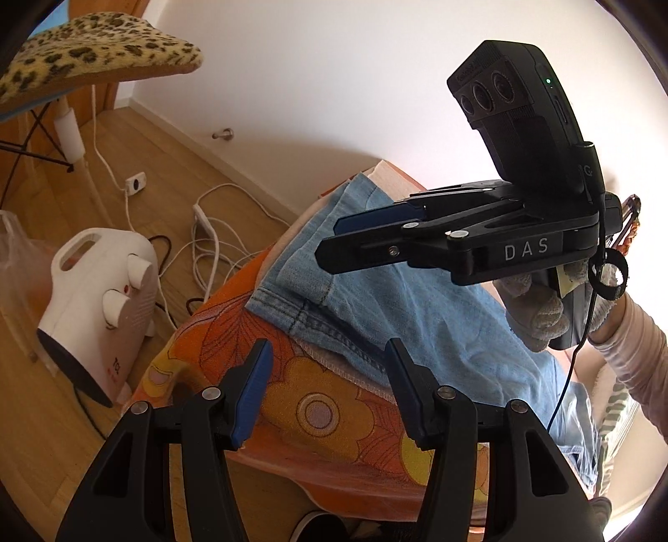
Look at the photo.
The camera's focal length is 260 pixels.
**Question:** Which is at a greater distance from the camera, the spot at x=499, y=127 or the spot at x=411, y=103?
**Answer:** The more distant is the spot at x=411, y=103.

**Question:** For the spot at x=325, y=123 and the spot at x=291, y=440, whose distance to the camera is larger?
**Answer:** The spot at x=325, y=123.

**Question:** What's the camera depth reading for the spot at x=355, y=378? Roughly is fine.
**Answer:** It's about 14 centimetres away.

**Question:** Find the distance between the spot at x=286, y=313 and the camera. Roughly is fine.
**Answer:** About 14 centimetres.

**Question:** At what distance from the camera does the spot at x=364, y=452 appear? Roughly is fine.
**Answer:** Close to 11 centimetres.

